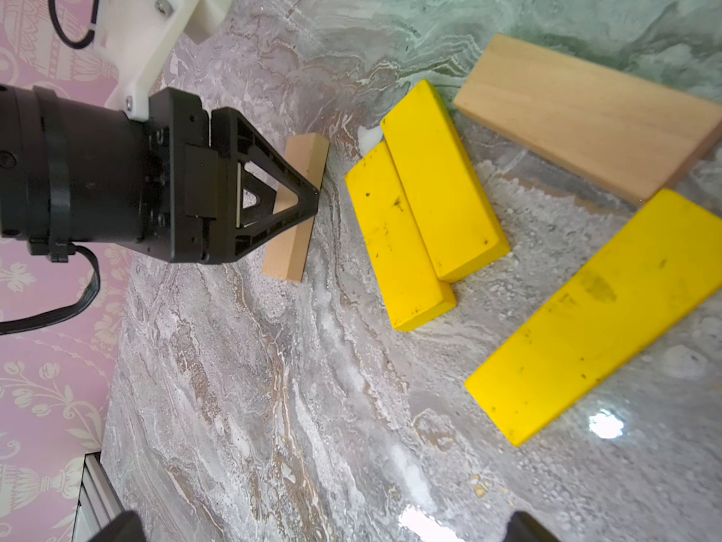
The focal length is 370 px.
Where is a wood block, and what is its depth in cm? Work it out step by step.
Pixel: (626, 130)
Edges: (464, 83), (697, 159)
Size in pixels = sqrt((697 - 464)^2 + (159 - 83)^2) = 245 px
Real size: about 9.0 cm
Depth = focal length * real size / size in pixels = 370 * 9.0 / 245 = 13.6 cm
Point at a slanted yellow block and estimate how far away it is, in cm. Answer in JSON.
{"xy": [416, 294], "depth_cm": 17.7}
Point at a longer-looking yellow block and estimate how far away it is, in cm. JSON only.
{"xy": [674, 255], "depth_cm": 11.4}
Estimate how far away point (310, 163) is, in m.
0.239
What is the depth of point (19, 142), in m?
0.137
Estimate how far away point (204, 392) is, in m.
0.337
